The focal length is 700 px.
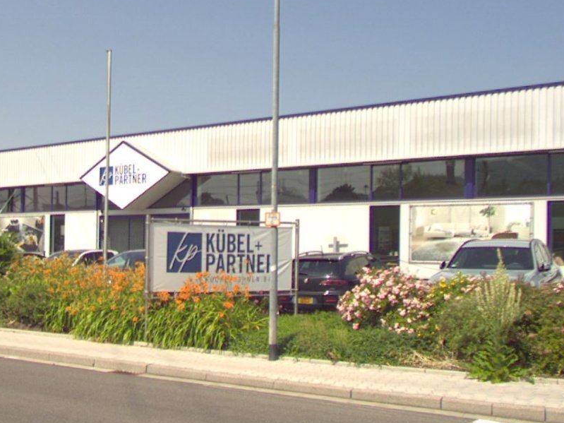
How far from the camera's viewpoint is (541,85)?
26.0 meters

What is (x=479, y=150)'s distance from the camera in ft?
87.7

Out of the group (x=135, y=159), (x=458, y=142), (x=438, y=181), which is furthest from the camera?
(x=438, y=181)

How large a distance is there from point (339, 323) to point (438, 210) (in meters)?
16.2

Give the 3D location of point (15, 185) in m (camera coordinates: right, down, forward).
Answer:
(-14.95, -1.50, 37.98)

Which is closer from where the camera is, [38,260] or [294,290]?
[294,290]

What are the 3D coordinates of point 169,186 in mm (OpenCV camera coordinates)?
(-5247, -1155, 33012)

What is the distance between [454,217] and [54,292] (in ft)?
57.8

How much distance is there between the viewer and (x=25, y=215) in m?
38.3

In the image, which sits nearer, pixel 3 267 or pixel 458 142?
pixel 3 267

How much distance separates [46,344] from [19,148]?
94.8 feet

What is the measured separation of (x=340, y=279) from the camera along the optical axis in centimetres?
1462

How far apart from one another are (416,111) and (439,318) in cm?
1752

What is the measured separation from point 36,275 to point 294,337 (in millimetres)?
6082

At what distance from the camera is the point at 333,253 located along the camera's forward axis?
15.8 metres

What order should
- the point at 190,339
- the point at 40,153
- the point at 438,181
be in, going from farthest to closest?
the point at 438,181
the point at 40,153
the point at 190,339

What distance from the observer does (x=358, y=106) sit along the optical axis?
94.5ft

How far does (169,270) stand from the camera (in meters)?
12.2

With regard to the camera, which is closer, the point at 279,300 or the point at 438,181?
the point at 279,300

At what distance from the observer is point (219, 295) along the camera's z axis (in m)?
11.8

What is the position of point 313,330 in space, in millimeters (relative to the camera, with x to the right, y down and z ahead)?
(452, 1786, 11204)

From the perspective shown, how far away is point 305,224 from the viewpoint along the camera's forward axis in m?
30.2

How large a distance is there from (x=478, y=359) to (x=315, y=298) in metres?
4.43
